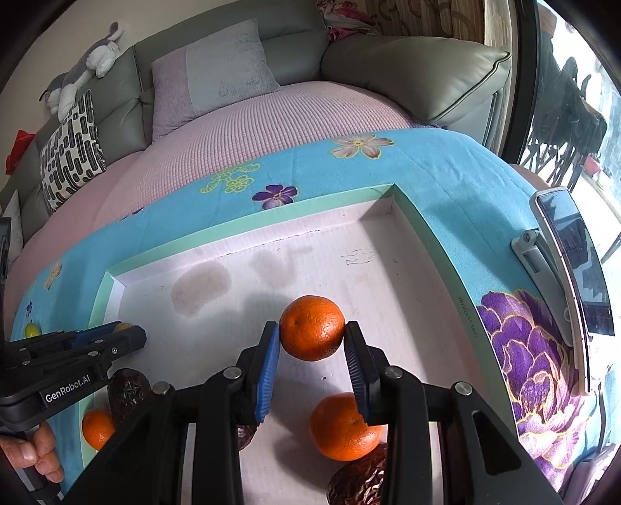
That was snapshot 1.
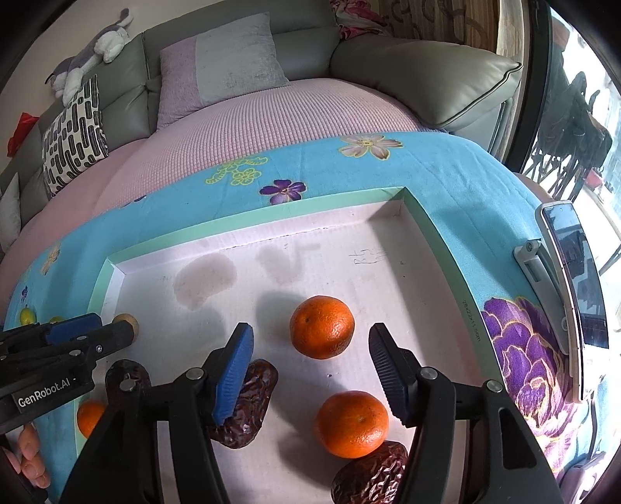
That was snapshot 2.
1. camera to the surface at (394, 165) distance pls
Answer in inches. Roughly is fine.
10
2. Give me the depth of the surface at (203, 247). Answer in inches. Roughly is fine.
8
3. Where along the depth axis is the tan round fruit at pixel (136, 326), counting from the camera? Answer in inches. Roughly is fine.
6
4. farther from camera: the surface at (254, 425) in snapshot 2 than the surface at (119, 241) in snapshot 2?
no
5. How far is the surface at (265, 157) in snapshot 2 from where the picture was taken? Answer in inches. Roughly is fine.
11
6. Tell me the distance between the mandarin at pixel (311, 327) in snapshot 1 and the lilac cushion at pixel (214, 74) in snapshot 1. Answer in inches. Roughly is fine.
29
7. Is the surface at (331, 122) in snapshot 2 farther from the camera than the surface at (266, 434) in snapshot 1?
yes
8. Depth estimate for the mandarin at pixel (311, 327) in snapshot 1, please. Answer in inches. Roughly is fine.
4
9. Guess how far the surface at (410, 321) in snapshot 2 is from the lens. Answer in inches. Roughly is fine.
6
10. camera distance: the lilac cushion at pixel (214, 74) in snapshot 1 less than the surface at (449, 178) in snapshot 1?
no
